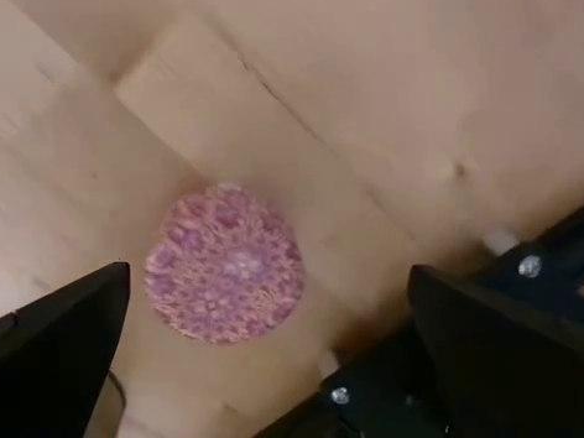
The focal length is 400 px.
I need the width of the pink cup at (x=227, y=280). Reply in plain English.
I'd say 5.6cm.
